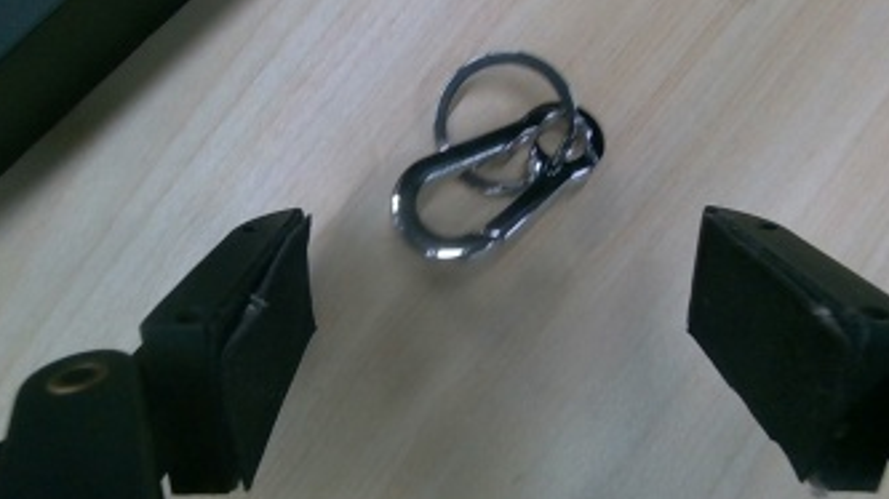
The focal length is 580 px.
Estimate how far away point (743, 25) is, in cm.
13.5
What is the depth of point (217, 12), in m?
0.120
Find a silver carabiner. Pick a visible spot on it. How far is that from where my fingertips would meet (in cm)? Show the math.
Where the fingertips would meet: pixel (495, 246), depth ~ 11.4 cm
Silver carabiner: pixel (561, 169), depth ~ 12.7 cm
Ahead = object depth - fingertip depth = 12.7 - 11.4 = 1.3 cm
Right of the fingertips ~ 1.6 cm
Down from the fingertips ~ -1.6 cm
Distance = sqrt(ahead**2 + right**2 + down**2) = sqrt(1.3**2 + 1.6**2 + (-1.6)**2) = 2.6 cm
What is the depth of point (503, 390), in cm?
12.8
